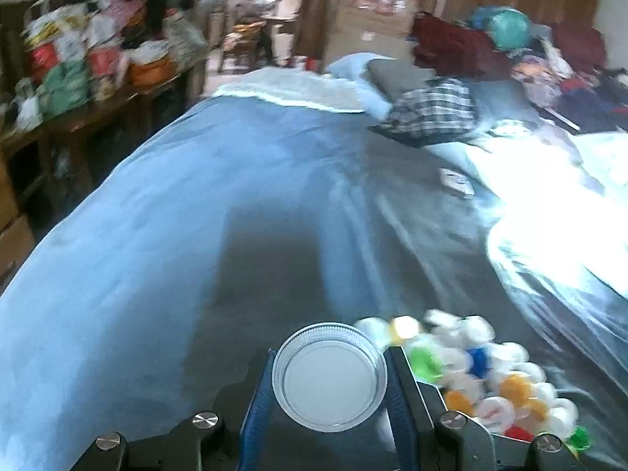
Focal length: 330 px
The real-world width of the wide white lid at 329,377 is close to 4.1 centimetres.
